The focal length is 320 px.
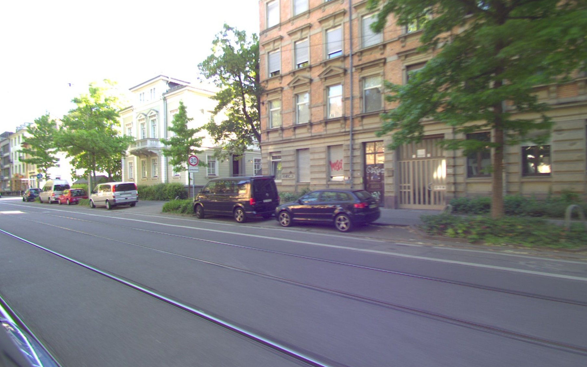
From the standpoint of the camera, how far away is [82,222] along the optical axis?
1424 centimetres

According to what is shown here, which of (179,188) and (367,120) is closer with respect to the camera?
(367,120)

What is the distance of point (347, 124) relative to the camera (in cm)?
1842

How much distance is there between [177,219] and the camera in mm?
17074

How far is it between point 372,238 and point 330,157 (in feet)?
32.4

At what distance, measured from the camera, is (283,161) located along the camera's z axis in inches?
844

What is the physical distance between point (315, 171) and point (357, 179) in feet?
9.53

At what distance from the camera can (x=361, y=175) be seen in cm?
1786

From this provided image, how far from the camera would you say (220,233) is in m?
10.5

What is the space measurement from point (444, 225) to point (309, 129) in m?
11.7

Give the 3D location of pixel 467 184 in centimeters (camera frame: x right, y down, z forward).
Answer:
(774, 6, 1466)

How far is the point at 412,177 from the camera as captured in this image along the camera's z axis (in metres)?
16.4

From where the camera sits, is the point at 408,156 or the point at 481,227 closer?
the point at 481,227

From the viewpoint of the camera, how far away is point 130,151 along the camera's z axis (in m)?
33.1

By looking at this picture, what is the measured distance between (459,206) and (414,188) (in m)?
2.77

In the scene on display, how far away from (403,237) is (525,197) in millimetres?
6663

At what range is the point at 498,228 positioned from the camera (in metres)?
8.63

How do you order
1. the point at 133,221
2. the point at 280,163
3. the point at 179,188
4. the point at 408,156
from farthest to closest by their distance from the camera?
the point at 179,188, the point at 280,163, the point at 408,156, the point at 133,221

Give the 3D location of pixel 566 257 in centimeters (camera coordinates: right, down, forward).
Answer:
(584, 154, 706)

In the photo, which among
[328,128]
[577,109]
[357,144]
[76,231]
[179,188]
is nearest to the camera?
[76,231]

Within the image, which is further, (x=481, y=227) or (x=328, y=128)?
(x=328, y=128)

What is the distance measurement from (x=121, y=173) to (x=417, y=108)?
3621 centimetres

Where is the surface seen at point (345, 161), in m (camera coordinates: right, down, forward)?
(2.94, -1.22, 18.44)
